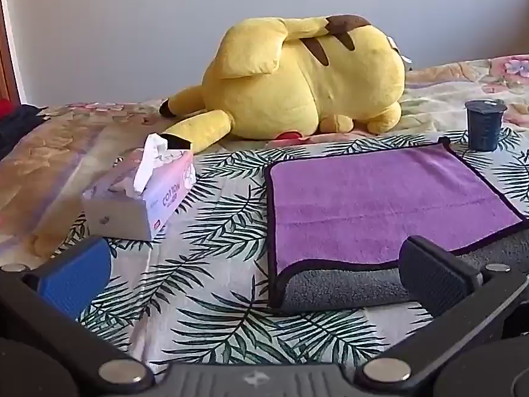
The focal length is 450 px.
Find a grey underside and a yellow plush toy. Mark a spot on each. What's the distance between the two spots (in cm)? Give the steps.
Grey underside: pixel (350, 281), depth ≈ 34.8 cm
Yellow plush toy: pixel (302, 87), depth ≈ 78.4 cm
Gap in the image plane ≈ 20.5 cm
Depth gap = 78.4 − 34.8 = 43.6 cm
Straight-line distance = √(gap in the image plane² + depth gap²) = √(20.5² + 43.6²) = 48.2 cm
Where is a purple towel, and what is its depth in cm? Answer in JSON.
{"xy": [386, 200], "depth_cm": 50.7}
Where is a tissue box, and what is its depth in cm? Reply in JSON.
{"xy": [144, 200], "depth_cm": 46.0}
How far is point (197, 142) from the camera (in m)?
0.73
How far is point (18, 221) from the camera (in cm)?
54.4
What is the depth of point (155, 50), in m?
1.78
